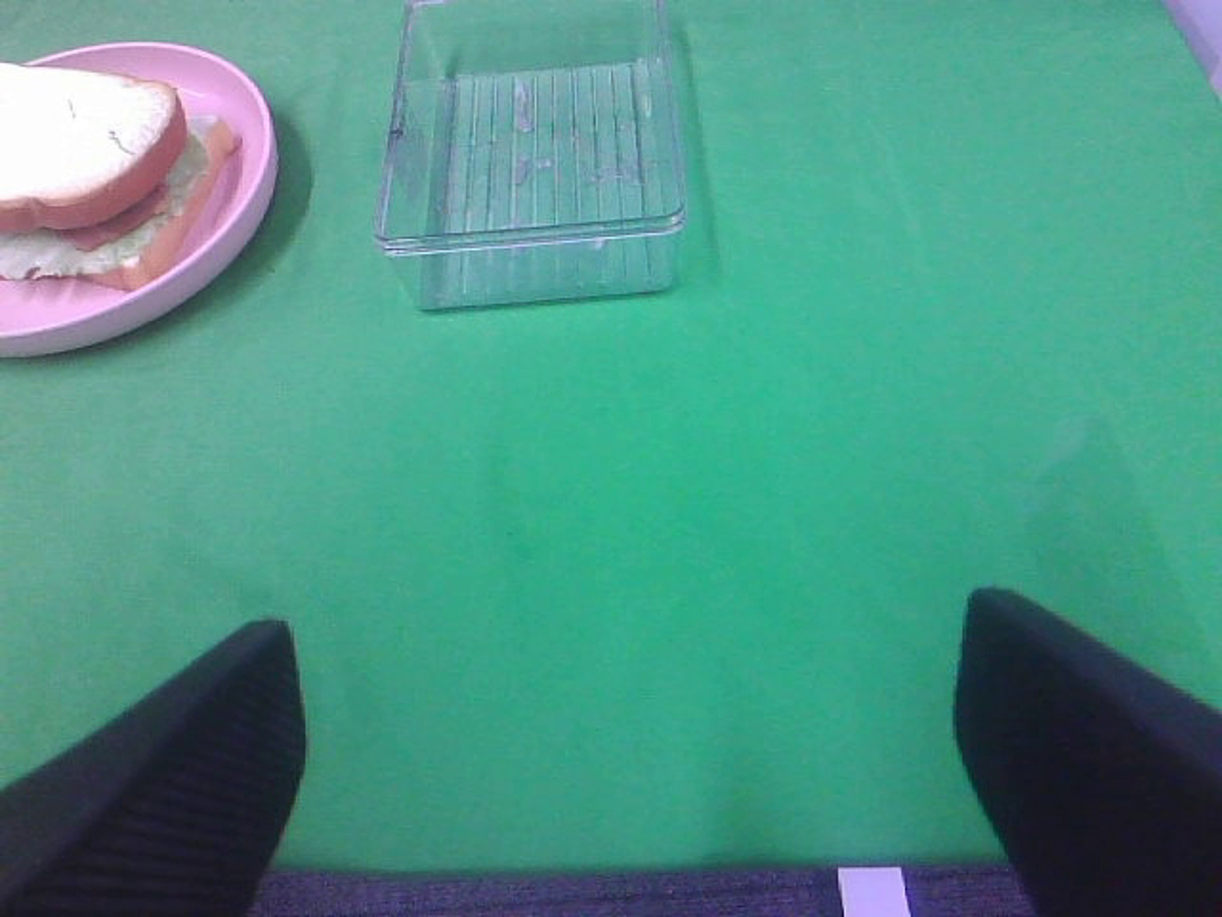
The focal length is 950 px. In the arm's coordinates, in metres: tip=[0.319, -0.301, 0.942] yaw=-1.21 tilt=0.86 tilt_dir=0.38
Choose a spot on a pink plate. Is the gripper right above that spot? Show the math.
Pink plate: pixel (48, 316)
Spot straight below the gripper: (610, 841)
Error right in the image ≈ -0.256 m
Error up in the image ≈ 0.227 m
Image right, in the arm's axes = (cos(yaw), sin(yaw)) = (cos(-1.21), sin(-1.21)) = (0.353, -0.936)
Image up, in the arm's axes = (-sin(yaw), cos(yaw)) = (0.936, 0.353)
Move = error right × image right + error up × image up = -0.256 × (0.353, -0.936) + 0.227 × (0.936, 0.353) = (0.122, 0.320) m
Target = tip + move = (0.319, -0.301) + (0.122, 0.320) = (0.441, 0.019) m
Length of the move = √(0.122² + 0.320²) = 0.342 m
Lined up (within 0.02 m)? 0.342 ≥ 0.02, so no
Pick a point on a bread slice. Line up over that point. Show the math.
Bread slice: pixel (96, 142)
Spot straight below the gripper: (610, 841)
Error right in the image ≈ -0.234 m
Error up in the image ≈ 0.296 m
Image right, in the arm's axes = (cos(yaw), sin(yaw)) = (cos(-1.21), sin(-1.21)) = (0.353, -0.936)
Image up, in the arm's axes = (-sin(yaw), cos(yaw)) = (0.936, 0.353)
Move = error right × image right + error up × image up = -0.234 × (0.353, -0.936) + 0.296 × (0.936, 0.353) = (0.194, 0.324) m
Target = tip + move = (0.319, -0.301) + (0.194, 0.324) = (0.513, 0.023) m
Length of the move = √(0.194² + 0.324²) = 0.378 m
Already lined up (within 0.02 m)? 0.378 ≥ 0.02, so no
